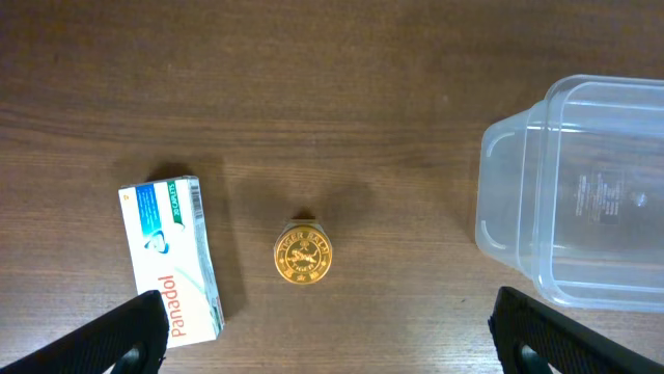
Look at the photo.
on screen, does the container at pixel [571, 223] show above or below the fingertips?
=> above
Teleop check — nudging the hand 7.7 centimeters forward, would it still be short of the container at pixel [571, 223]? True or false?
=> true
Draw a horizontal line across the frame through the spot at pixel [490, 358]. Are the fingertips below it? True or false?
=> false
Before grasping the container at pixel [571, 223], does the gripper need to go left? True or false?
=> false
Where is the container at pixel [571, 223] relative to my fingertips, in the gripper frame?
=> right: 21.0 centimeters, down: 8.6 centimeters and forward: 18.0 centimeters
